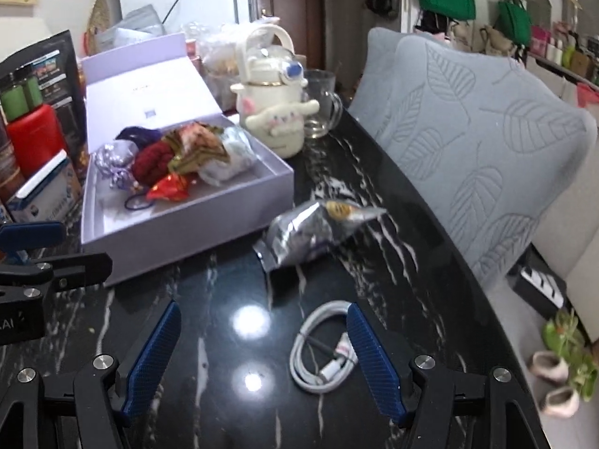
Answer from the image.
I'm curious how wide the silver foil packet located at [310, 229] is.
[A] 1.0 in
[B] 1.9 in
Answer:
B
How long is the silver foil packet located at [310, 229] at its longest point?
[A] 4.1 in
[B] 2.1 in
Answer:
A
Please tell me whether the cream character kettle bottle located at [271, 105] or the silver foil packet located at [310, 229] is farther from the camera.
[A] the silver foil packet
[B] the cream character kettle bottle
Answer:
B
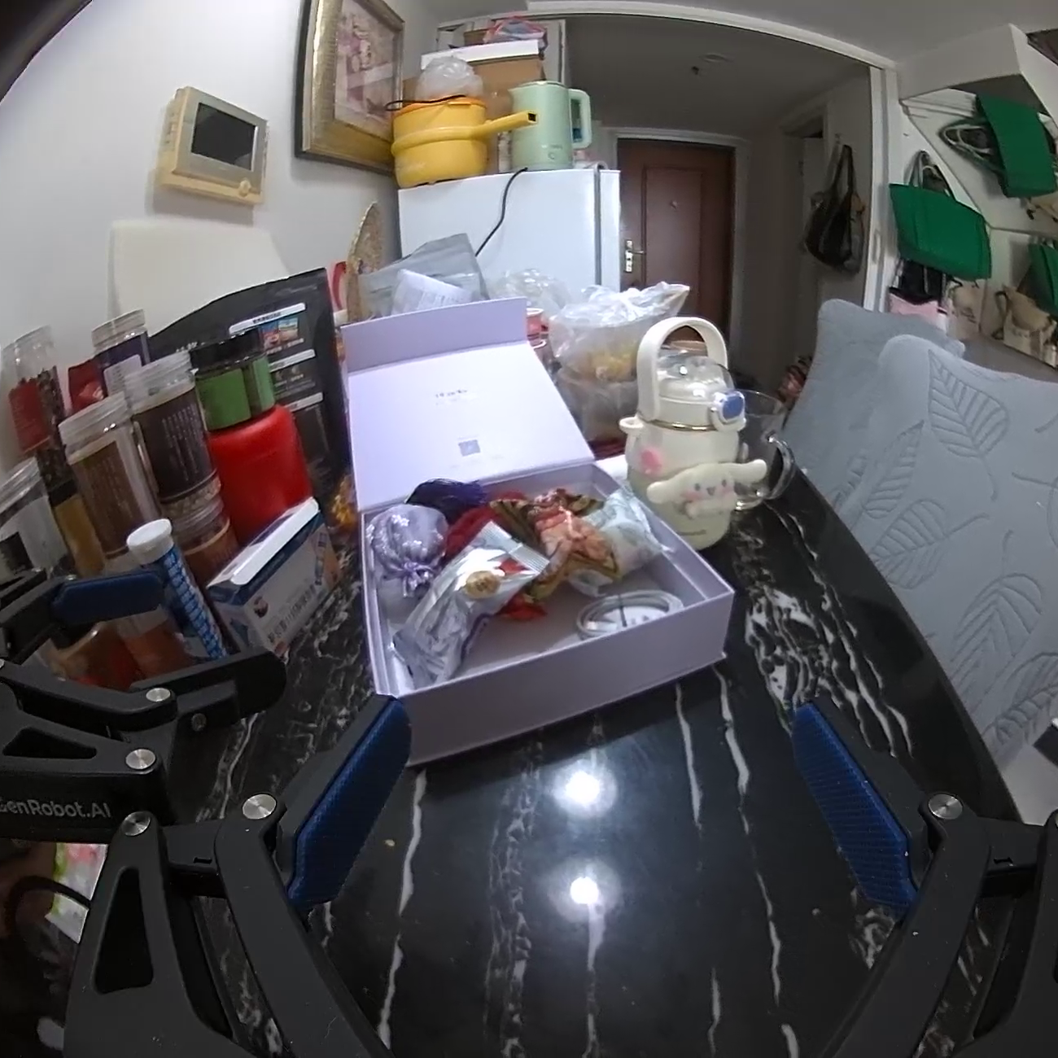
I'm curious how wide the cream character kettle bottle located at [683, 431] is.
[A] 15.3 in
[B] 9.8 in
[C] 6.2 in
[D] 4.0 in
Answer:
D
